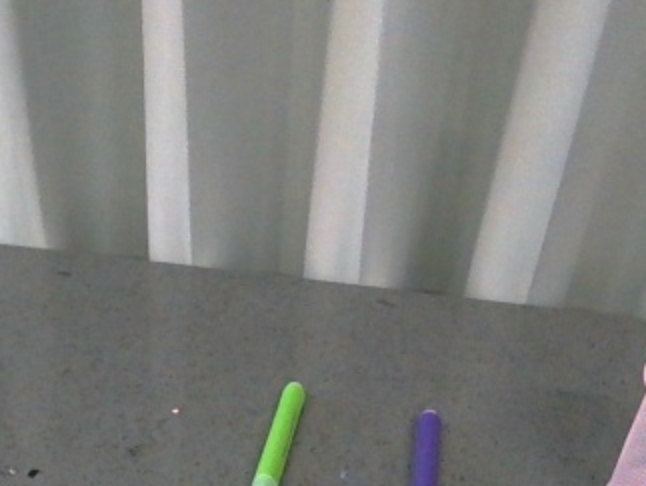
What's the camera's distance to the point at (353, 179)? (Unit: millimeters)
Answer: The camera is 665 mm from the point at (353, 179).
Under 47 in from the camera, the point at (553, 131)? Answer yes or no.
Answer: Yes.
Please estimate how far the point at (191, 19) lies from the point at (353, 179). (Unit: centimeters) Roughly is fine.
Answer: Just about 18 cm.
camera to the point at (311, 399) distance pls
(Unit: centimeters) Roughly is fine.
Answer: I'd say 56 cm.
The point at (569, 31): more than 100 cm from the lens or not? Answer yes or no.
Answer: No.
